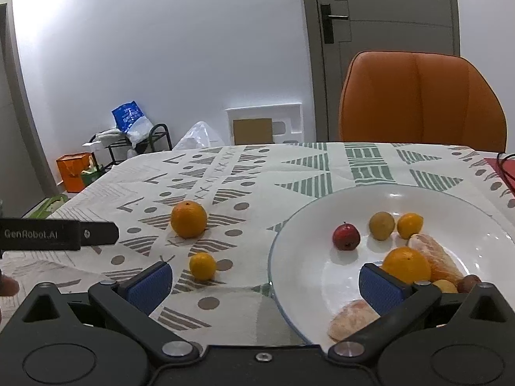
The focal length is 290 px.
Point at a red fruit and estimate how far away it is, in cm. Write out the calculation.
Pixel: (346, 236)
Endpoints: (336, 228), (356, 248)
Size in the image = √((356 - 336)² + (248 - 228)²) = 28 px
Physical size ≈ 2.6 cm
Depth = focal length · physical size / size in the image = 290 · 2.6 / 28 = 26.9 cm
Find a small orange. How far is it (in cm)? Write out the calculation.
Pixel: (202, 266)
Endpoints: (201, 251), (204, 282)
Size in the image = √((204 - 201)² + (282 - 251)²) = 31 px
Physical size ≈ 2.8 cm
Depth = focal length · physical size / size in the image = 290 · 2.8 / 31 = 26.2 cm
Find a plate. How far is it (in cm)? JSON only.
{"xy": [499, 245], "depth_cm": 18.5}
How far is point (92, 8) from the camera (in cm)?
154.4
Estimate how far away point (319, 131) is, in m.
1.702
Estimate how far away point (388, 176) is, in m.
0.369
